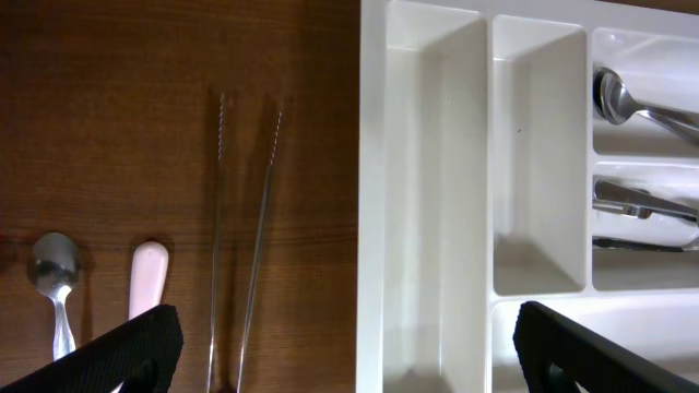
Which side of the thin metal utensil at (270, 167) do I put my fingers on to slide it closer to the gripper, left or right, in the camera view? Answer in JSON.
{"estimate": "left"}
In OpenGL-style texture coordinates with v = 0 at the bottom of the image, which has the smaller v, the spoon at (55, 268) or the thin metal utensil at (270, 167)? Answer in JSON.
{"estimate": "the spoon"}
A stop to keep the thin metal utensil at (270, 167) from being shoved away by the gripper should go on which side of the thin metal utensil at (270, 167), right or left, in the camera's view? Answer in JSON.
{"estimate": "left"}
